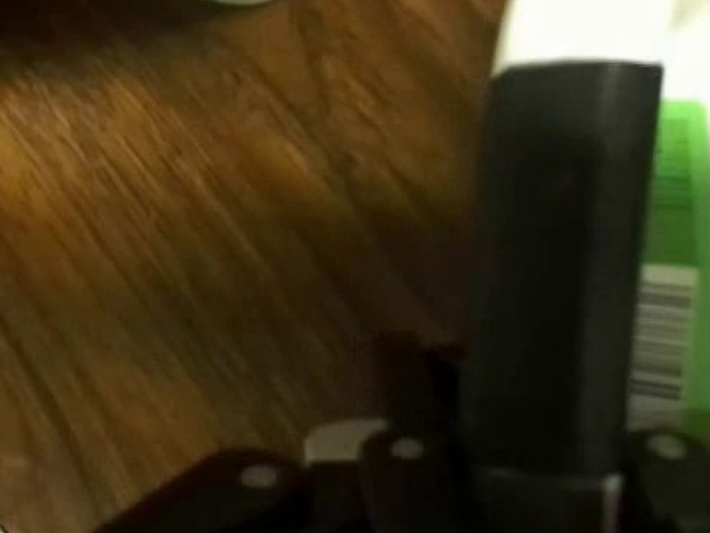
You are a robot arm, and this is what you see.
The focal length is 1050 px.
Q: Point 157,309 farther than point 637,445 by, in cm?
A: 9.9 cm
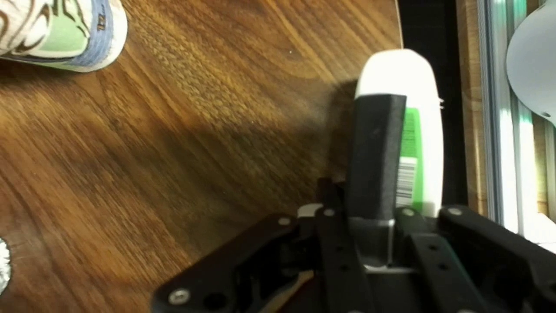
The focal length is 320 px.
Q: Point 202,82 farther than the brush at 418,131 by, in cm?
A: 7.0 cm
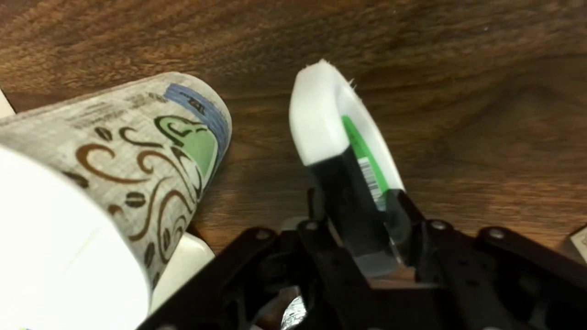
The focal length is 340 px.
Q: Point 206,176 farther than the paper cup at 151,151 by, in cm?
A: 3.8 cm
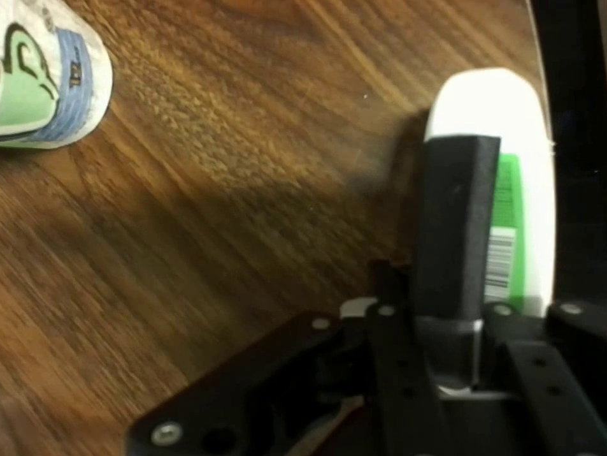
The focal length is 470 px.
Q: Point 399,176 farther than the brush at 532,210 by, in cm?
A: 5.0 cm
